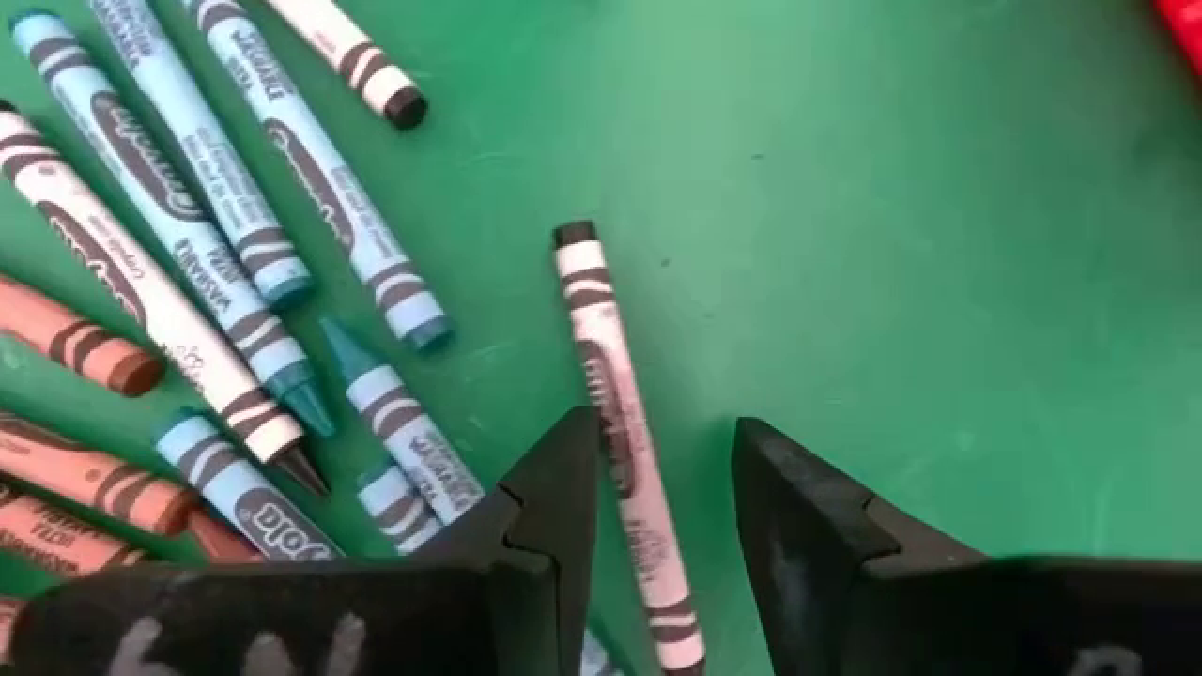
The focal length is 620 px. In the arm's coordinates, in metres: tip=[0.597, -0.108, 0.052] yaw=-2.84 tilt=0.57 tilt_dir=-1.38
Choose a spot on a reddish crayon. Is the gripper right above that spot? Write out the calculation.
Reddish crayon: at (616, 442)
Going straight down, the gripper lands at: (663, 445)
Error right in the image ≈ -0.008 m
Error up in the image ≈ 0.000 m
Image right, in the arm's axes = (cos(yaw), sin(yaw)) = (cos(-2.84), sin(-2.84)) = (-0.955, -0.297)
Image up, in the arm's axes = (-sin(yaw), cos(yaw)) = (0.297, -0.955)
Move = error right × image right + error up × image up = -0.008 × (-0.955, -0.297) + 0.000 × (0.297, -0.955) = (0.008, 0.002) m
Target = tip + move = (0.597, -0.108) + (0.008, 0.002) = (0.605, -0.106) m
Distance to move = √(0.008² + 0.002²) = 0.008 m
Lined up (within 0.02 m)? 0.008 < 0.02, so yes
